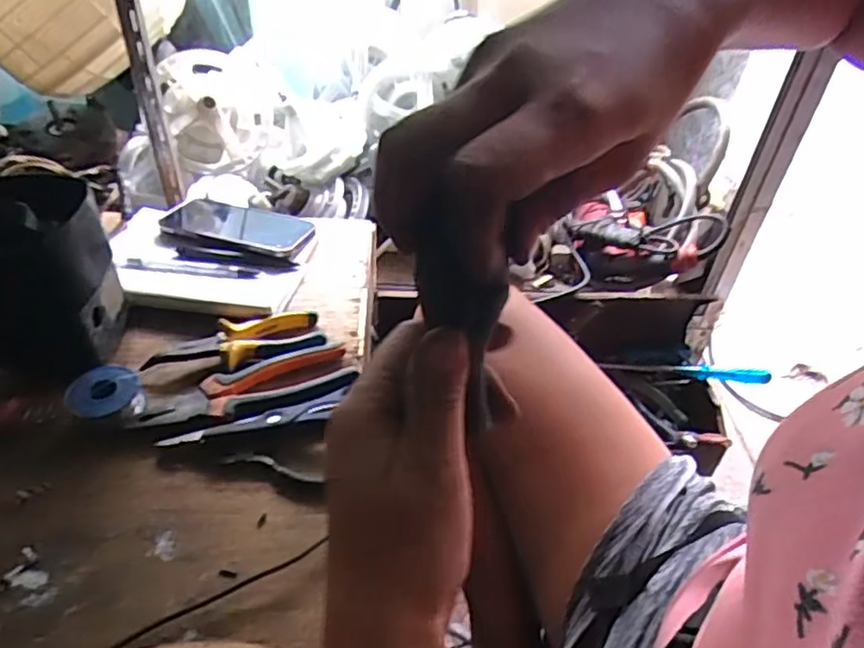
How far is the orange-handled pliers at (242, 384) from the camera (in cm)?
55.5
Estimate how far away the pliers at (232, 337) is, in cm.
58.8
